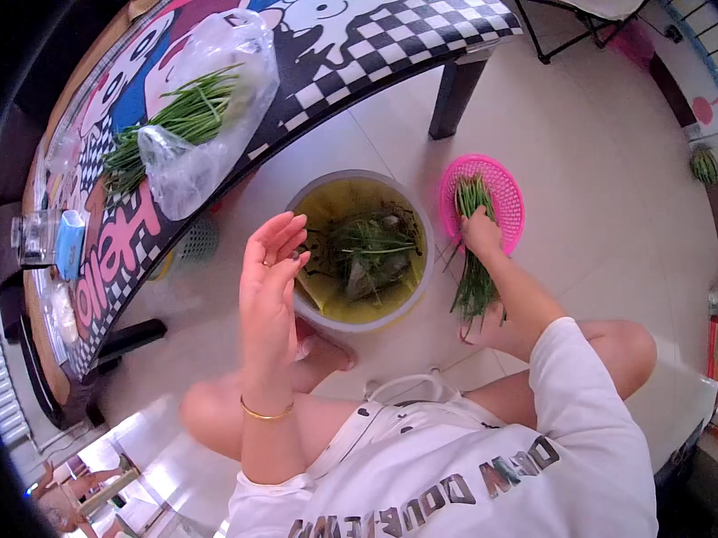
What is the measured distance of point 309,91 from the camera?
26.7cm

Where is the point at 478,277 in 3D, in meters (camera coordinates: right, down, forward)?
(0.267, 0.017, 0.580)

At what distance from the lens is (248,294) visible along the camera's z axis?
232 millimetres

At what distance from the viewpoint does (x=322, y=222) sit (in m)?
0.536

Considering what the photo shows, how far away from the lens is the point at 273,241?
27.4cm

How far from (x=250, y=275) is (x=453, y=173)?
22.40 inches

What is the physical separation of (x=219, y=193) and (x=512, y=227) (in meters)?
0.639

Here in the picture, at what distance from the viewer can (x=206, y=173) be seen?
261 mm

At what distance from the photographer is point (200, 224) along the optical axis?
666mm

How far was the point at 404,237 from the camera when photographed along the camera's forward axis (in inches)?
21.78

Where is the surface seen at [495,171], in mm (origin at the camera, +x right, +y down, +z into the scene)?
(342, -253, 612)

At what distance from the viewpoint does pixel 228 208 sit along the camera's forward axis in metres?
0.766

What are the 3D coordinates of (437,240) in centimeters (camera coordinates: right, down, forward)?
(20.1, -7.5, 68.6)

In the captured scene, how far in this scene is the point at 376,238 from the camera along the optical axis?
540 millimetres

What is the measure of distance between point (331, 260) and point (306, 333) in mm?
235
